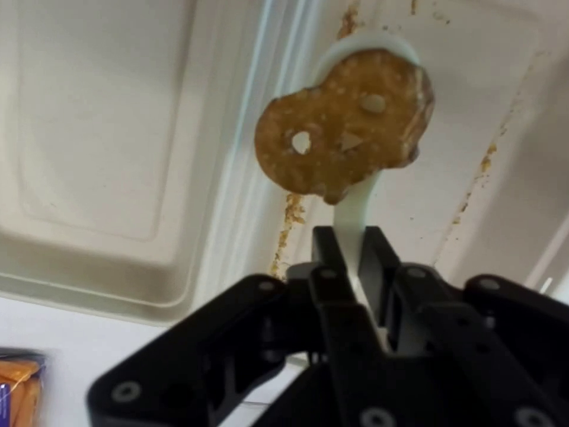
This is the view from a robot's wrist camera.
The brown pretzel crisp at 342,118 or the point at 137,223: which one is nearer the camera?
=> brown pretzel crisp at 342,118
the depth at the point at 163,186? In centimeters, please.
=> 23.5
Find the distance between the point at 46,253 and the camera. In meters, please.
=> 0.244
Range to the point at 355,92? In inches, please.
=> 5.5
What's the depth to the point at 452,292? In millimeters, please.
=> 127
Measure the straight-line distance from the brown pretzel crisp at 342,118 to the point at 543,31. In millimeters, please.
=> 139
